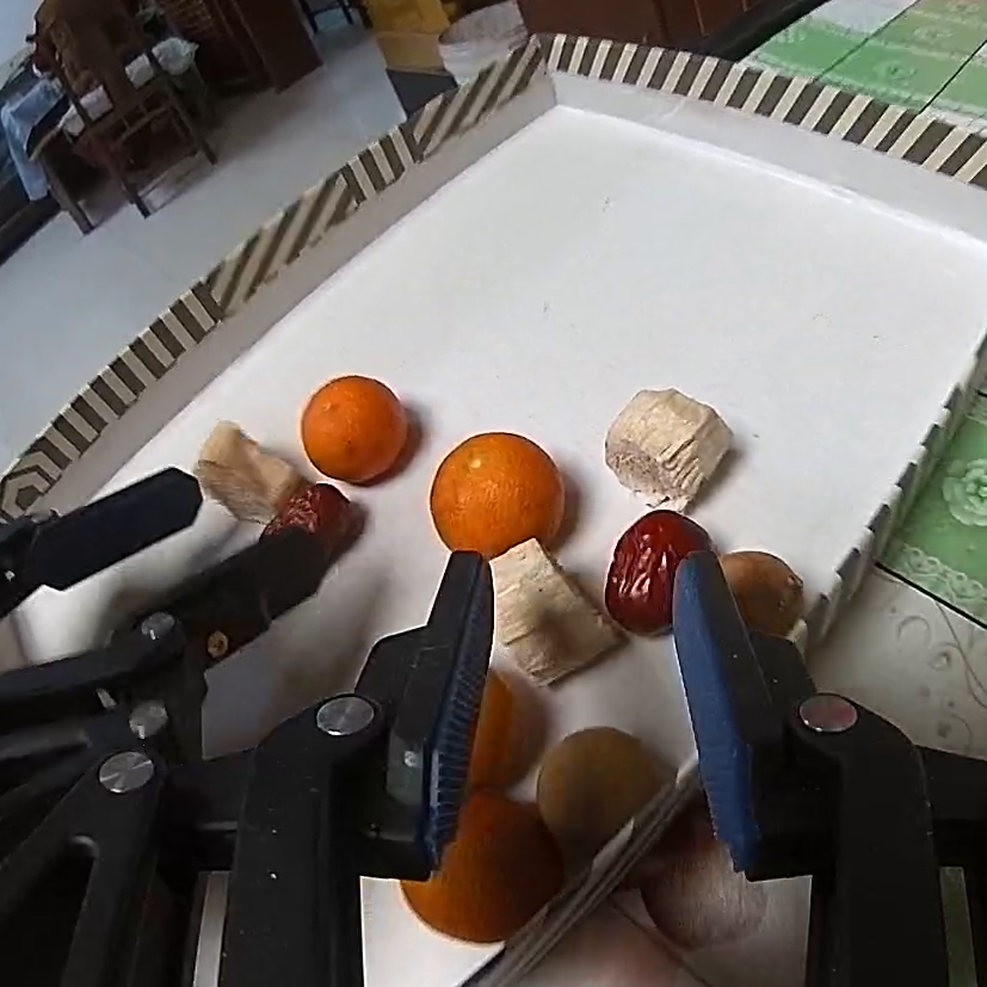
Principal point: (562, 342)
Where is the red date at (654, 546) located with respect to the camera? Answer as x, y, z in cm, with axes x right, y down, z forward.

(1.8, 3.3, 15.4)

